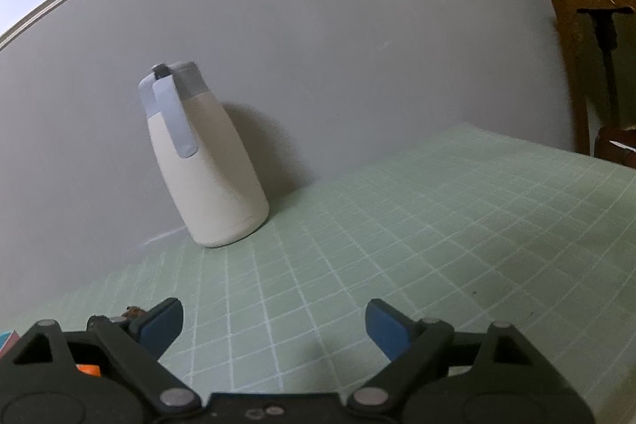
width (the cream thermos jug @ (208, 173)): 12 centimeters
distance camera to the cream thermos jug @ (208, 173): 42 centimeters
